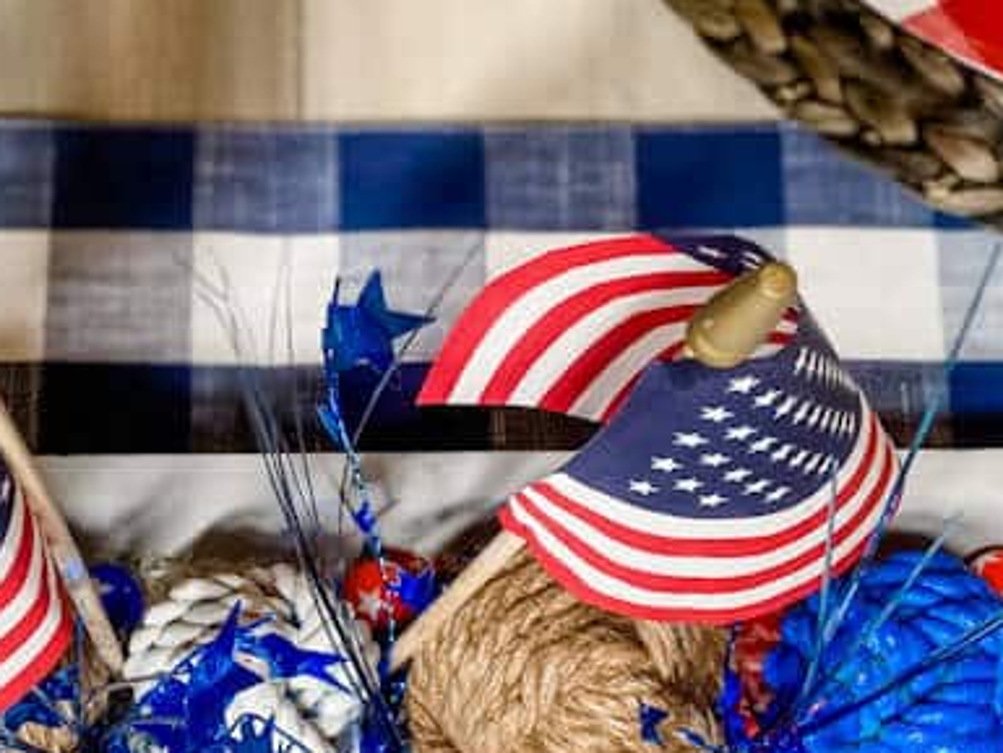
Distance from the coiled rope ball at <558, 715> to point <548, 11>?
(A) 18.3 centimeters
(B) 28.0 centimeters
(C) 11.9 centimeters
(B) 28.0 centimeters

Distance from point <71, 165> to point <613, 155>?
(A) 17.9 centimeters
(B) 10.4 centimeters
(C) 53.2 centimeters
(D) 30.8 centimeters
(A) 17.9 centimeters

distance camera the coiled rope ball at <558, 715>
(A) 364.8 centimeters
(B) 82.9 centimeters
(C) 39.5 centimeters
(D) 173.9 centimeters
(B) 82.9 centimeters

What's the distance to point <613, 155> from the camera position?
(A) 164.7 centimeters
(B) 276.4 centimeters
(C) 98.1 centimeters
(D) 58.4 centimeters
(C) 98.1 centimeters

